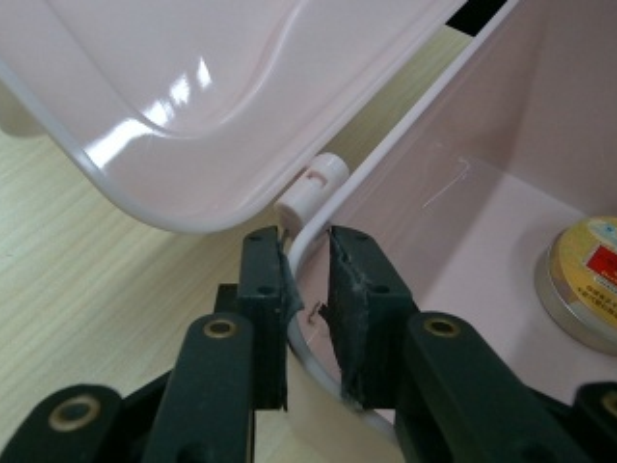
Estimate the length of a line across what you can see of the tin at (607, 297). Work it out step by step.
Actual size ≈ 6.7 cm
Edge pixels: (607, 217), (607, 352)
Size in pixels = 352 - 217 = 135 px
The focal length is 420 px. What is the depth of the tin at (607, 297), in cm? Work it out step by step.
Depth = focal length · actual size / size in pixels = 420 · 6.7 / 135 = 20.8 cm
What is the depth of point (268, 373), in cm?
7.5
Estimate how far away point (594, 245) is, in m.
0.205
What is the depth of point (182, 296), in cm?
22.4
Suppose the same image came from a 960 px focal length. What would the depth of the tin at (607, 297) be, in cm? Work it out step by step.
Depth = focal length · actual size / size in pixels = 960 · 6.7 / 135 = 47.6 cm
